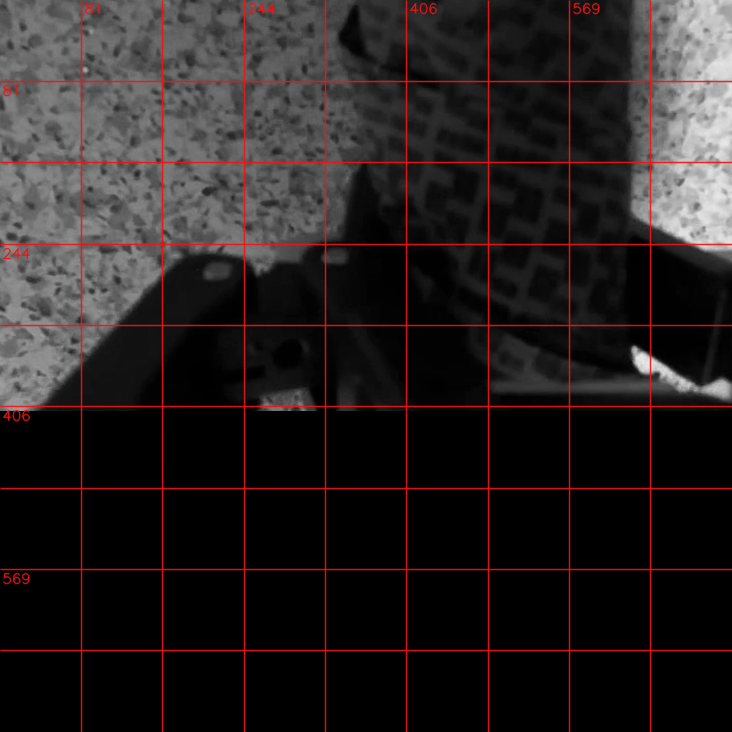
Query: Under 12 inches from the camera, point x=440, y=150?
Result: Yes.
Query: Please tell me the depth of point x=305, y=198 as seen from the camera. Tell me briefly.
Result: Along the camera's viewing axis, point x=305, y=198 is 8.5 inches out.
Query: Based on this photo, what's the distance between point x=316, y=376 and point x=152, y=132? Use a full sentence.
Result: Measured point to point, point x=316, y=376 and point x=152, y=132 are 4.2 inches apart.
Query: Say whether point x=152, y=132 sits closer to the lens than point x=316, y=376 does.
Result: No.
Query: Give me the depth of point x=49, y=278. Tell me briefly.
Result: Point x=49, y=278 has a depth from the camera of 8.1 inches.
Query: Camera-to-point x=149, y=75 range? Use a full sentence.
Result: From the look of it, point x=149, y=75 is 7.9 inches from the camera.
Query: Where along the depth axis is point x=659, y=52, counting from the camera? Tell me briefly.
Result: The z-distance from the camera to point x=659, y=52 is 9.0 inches.
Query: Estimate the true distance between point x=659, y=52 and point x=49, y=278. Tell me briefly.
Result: The estimated distance from point x=49, y=278 to point x=659, y=52 is 7.4 inches.
